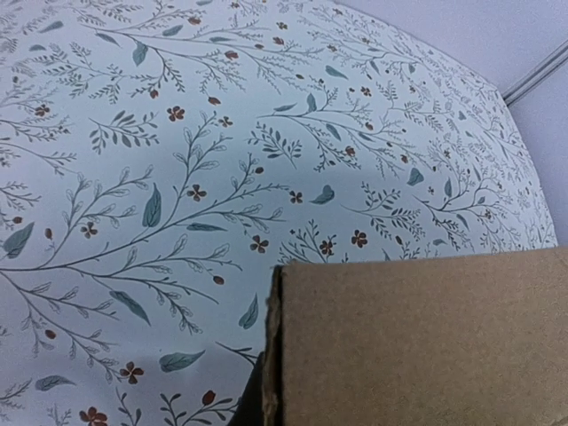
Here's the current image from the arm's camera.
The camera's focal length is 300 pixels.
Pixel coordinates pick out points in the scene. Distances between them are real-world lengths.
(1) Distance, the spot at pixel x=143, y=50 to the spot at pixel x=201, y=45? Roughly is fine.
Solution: Around 6 cm, point to point.
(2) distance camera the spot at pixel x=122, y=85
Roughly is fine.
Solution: Estimated at 24 cm.
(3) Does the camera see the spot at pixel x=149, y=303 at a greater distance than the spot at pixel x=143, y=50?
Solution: No
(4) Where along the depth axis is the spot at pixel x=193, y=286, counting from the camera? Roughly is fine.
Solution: Its depth is about 20 cm.
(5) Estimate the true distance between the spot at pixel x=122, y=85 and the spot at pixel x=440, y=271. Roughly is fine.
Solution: Just about 29 cm.
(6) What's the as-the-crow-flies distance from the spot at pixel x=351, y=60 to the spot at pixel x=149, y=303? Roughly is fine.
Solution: Estimated: 37 cm.
